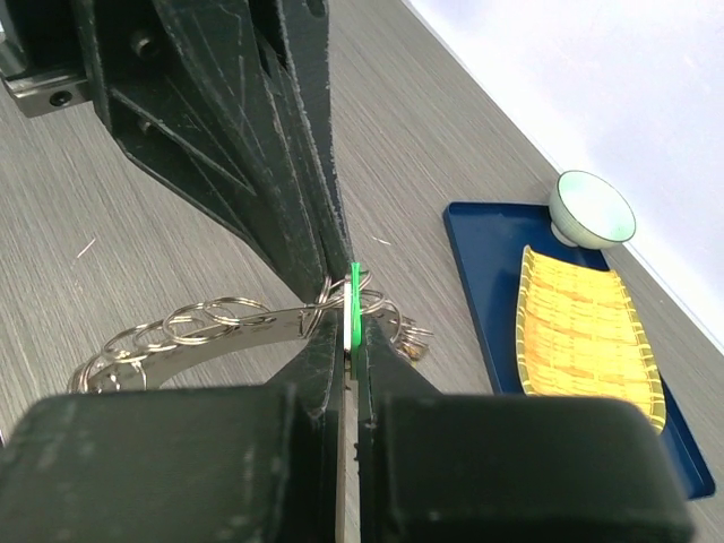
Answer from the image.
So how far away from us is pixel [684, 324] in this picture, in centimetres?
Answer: 56.9 cm
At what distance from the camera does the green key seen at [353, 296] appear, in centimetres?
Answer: 12.4 cm
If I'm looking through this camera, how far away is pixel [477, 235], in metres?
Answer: 0.545 m
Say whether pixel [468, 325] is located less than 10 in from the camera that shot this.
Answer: No
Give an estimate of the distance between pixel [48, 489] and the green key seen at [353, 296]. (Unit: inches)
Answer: 3.8 in
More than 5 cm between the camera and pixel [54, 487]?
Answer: No
